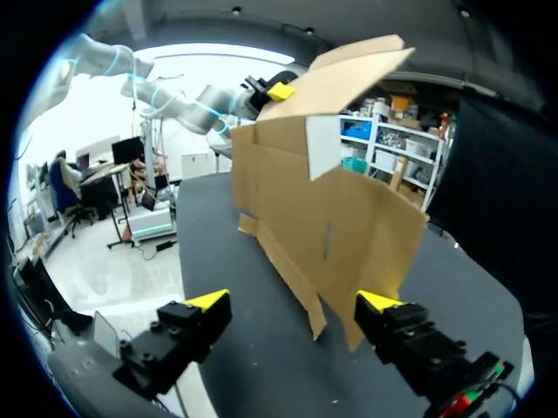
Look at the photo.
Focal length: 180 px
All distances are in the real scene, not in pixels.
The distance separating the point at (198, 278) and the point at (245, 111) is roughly 0.4 m.
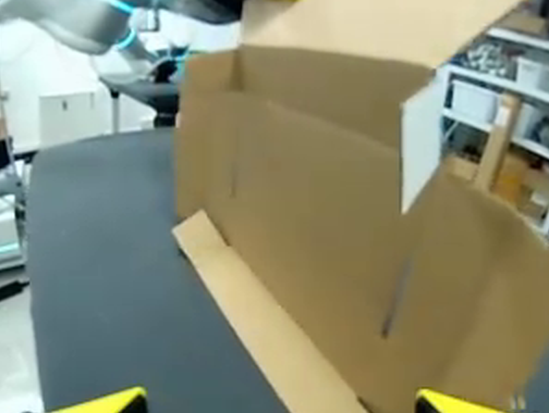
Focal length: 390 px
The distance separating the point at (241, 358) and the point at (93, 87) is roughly 2.9 m.
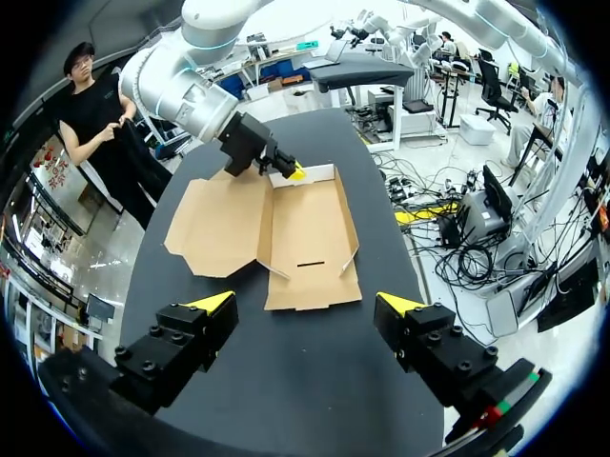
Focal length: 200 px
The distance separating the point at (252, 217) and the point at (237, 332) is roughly 0.2 m.
